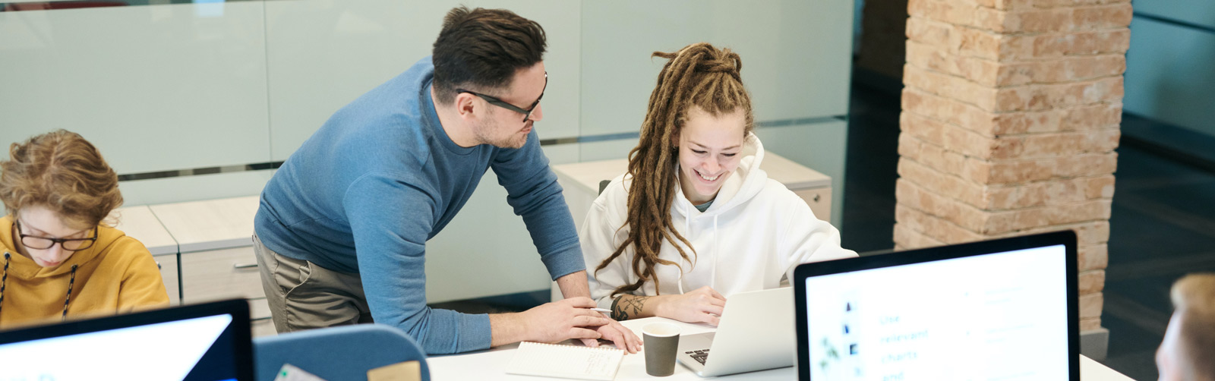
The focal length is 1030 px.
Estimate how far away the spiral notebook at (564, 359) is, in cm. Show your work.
Opposite edges: (510, 358), (621, 363)
True size ≈ 18.6 cm
Size in the image = √((621 - 510)² + (363 - 358)²) = 111 px
Depth = focal length × true size / size in the image = 1030 × 18.6 / 111 = 172.6 cm
